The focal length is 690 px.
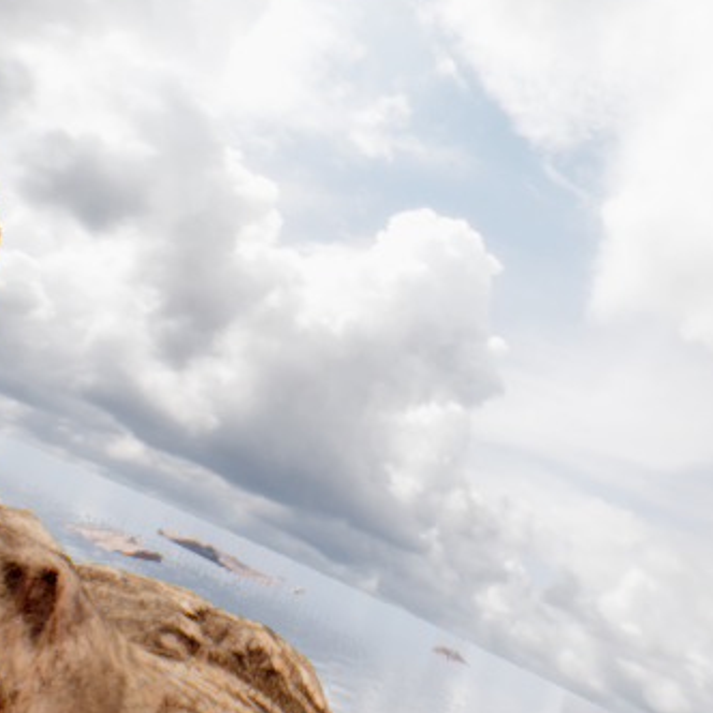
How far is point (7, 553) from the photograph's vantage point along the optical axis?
30.2 feet

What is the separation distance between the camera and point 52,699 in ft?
26.7

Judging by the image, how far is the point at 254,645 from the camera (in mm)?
12619

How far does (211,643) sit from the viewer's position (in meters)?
12.2

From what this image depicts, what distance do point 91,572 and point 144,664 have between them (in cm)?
394

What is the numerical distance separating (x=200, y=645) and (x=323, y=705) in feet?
7.34

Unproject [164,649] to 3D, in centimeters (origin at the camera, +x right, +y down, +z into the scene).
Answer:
(-267, 415, 1168)

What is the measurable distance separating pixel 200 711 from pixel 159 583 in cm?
513

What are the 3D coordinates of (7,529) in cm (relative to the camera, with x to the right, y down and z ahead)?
(-415, 195, 971)

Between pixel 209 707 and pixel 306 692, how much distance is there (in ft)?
11.1

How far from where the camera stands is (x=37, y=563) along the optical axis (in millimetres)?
9250

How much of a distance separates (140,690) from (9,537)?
2.46 m

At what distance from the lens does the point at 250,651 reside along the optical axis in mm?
12447

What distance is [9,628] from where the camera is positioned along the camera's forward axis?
840 cm

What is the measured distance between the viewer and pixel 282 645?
13.2m

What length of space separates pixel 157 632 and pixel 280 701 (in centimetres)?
214

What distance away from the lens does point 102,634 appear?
31.2 feet

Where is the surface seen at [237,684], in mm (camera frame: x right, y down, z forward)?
(-1572, 4636, 11516)
